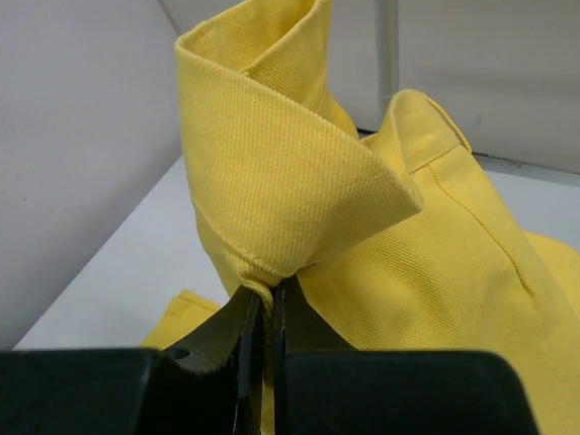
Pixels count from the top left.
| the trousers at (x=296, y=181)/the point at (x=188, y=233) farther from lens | the point at (x=188, y=233) |
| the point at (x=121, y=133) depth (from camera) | 83 cm |
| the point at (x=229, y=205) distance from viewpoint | 12 cm |
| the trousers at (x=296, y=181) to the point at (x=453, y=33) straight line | 59 cm |
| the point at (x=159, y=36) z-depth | 83 cm |
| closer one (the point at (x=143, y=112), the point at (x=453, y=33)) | the point at (x=453, y=33) |
